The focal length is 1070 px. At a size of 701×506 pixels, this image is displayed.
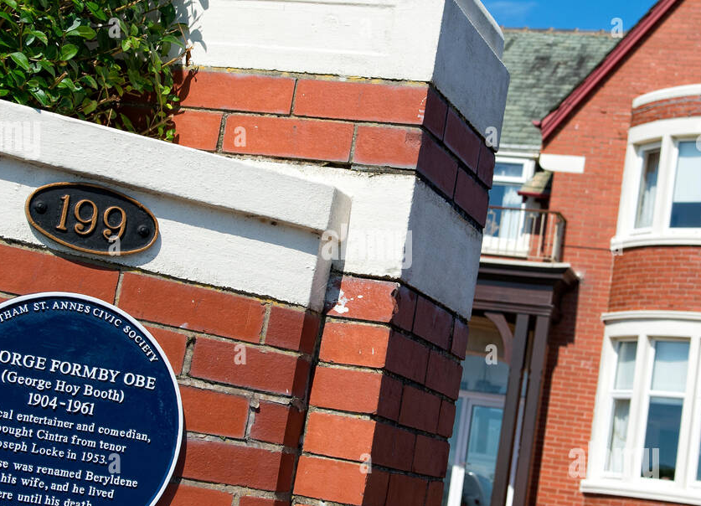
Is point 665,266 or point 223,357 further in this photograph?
point 665,266

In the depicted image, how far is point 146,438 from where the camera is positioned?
266cm

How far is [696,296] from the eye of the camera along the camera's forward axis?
13945mm

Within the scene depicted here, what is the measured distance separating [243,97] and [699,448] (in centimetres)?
1196

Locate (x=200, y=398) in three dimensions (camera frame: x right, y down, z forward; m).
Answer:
(-0.38, 0.37, 2.70)

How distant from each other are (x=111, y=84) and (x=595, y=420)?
1247 cm

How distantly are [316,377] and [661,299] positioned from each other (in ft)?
39.8

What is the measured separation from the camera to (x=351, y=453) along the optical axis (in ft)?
9.19

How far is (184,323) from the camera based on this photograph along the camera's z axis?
2719mm

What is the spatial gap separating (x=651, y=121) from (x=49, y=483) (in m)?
13.7

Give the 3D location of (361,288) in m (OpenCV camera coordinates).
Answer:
(0.03, 0.10, 2.90)

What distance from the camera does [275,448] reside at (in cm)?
275

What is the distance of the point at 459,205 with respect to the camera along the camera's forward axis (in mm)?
3292

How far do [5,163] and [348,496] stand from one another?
3.96ft

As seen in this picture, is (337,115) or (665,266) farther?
(665,266)

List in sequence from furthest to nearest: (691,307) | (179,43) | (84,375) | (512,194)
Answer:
(512,194)
(691,307)
(179,43)
(84,375)

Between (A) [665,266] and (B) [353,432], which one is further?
(A) [665,266]

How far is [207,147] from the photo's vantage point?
3.08 meters

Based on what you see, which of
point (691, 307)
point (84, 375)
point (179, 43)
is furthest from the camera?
point (691, 307)

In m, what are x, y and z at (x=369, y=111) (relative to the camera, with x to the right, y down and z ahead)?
(0.05, -0.39, 2.98)

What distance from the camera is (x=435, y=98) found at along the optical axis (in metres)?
3.03

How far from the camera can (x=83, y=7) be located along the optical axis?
299 cm

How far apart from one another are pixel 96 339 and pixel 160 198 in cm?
39
